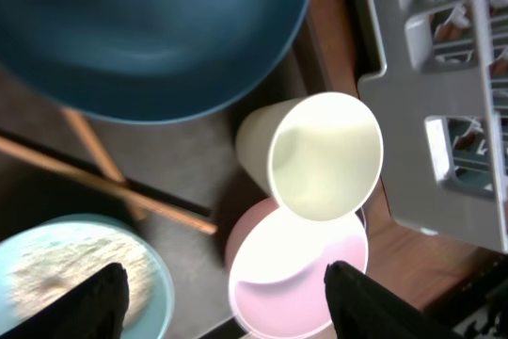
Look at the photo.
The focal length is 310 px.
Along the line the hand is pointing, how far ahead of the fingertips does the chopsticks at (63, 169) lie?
Roughly 11.5 centimeters
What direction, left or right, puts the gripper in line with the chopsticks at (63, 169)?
Left
